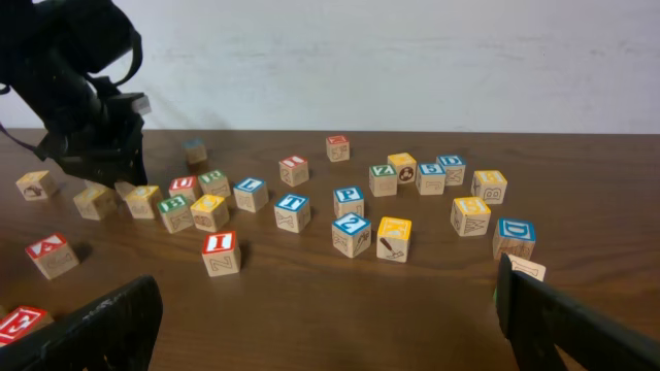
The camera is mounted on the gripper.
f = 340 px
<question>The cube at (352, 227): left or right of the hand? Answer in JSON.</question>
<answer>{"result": "right"}</answer>
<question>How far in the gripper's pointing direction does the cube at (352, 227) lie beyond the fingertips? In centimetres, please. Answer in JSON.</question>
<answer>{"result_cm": 21.6}</answer>
